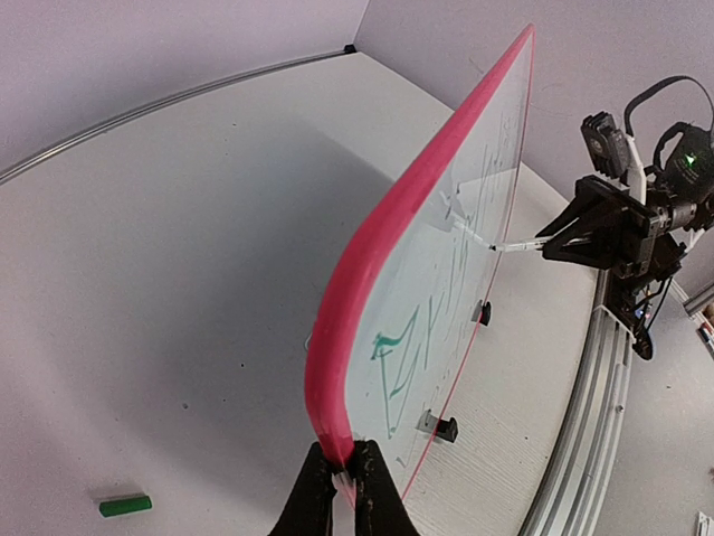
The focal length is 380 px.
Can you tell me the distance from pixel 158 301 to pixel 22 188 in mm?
255

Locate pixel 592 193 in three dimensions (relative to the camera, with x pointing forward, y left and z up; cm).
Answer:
(30.7, -22.2, 6.9)

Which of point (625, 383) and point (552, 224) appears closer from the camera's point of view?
point (552, 224)

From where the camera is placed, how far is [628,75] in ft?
1.77

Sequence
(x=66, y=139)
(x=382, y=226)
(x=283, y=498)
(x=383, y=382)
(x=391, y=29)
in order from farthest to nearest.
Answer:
(x=391, y=29)
(x=66, y=139)
(x=283, y=498)
(x=383, y=382)
(x=382, y=226)

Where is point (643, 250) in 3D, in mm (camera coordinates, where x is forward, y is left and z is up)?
(274, -255, 15)

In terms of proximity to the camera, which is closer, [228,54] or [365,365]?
[365,365]

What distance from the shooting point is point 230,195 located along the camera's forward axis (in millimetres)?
433

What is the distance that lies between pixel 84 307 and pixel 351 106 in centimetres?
53.6

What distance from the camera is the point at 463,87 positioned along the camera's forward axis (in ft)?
2.52

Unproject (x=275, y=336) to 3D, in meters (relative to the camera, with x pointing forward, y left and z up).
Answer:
(0.352, 0.077, -0.065)

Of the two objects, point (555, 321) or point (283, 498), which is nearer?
point (283, 498)

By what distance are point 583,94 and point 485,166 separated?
0.70 meters

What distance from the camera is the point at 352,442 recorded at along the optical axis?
0.252 ft

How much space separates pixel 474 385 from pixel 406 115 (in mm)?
511

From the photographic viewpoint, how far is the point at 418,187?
7.2cm

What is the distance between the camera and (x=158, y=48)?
44.9cm

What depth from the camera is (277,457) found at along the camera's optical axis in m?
0.29

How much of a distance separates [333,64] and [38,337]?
723 mm

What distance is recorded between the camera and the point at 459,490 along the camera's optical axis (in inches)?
12.45

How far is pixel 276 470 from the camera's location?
0.28 metres

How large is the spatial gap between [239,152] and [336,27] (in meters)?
0.50

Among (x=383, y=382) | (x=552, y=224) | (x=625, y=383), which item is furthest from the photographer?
(x=625, y=383)
